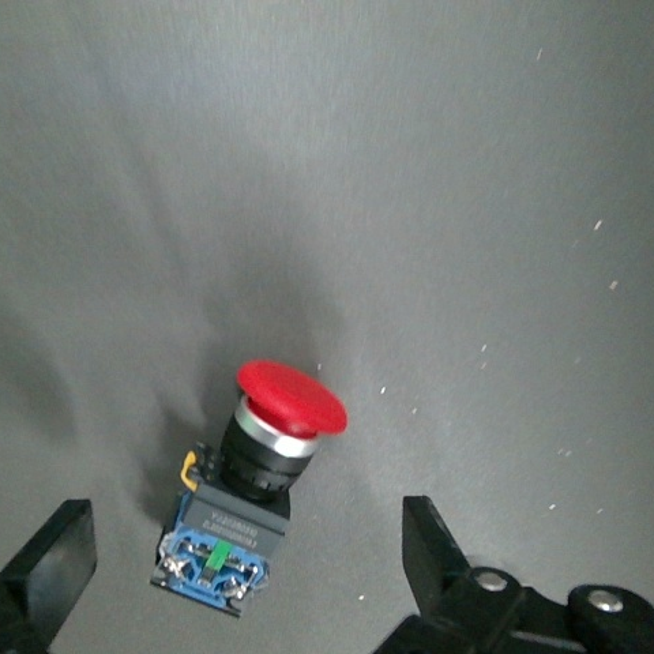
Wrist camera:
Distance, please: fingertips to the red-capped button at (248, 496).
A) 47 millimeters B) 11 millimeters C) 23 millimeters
B)
